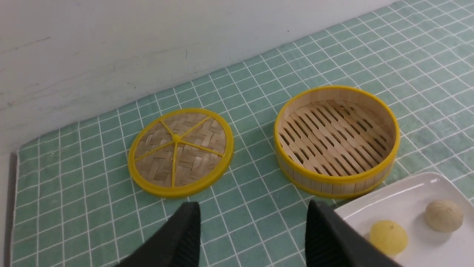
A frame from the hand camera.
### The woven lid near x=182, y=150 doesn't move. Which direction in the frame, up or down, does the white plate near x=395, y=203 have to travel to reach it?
up

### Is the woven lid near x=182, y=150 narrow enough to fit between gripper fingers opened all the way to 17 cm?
No

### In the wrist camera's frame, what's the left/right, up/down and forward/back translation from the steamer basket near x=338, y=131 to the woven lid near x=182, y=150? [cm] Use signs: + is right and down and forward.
-31.6, +4.0, +2.3

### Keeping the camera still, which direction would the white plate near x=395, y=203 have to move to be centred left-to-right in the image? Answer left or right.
left

